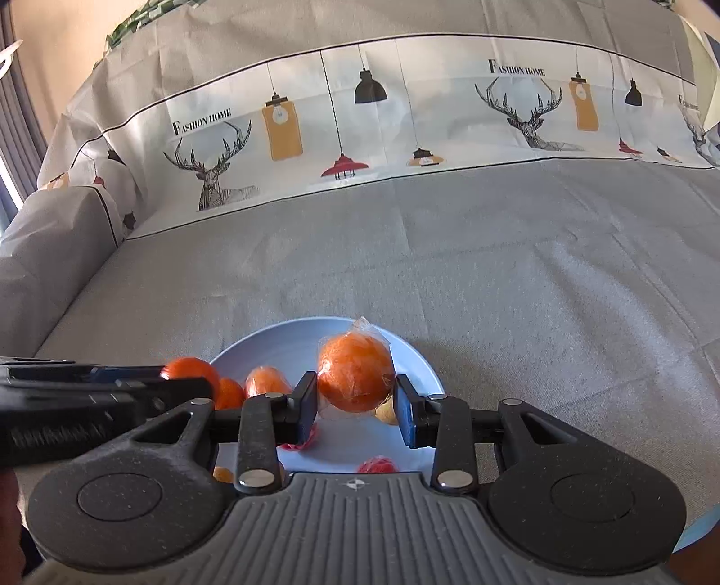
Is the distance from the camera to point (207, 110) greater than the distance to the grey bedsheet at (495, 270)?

yep

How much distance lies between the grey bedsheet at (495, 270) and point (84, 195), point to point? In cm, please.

approx. 62.3 cm

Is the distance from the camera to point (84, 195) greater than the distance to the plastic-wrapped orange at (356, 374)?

yep

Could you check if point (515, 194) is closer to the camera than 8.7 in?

nope

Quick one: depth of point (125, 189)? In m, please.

approx. 0.544 m

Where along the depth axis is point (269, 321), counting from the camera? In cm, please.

approx. 32.2 cm

